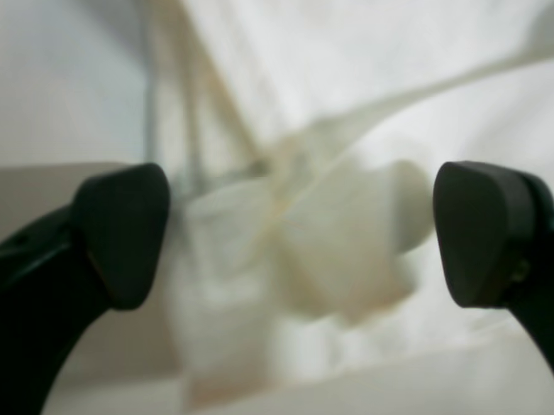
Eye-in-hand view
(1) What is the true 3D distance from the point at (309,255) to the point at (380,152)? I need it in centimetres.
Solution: 5.3 centimetres.
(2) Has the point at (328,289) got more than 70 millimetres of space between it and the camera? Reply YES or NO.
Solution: YES.
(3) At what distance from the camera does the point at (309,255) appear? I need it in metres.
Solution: 0.142 metres.
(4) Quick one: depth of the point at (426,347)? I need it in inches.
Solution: 6.3 inches.
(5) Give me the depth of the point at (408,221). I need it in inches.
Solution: 5.7 inches.
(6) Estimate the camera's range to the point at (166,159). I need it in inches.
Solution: 5.3 inches.
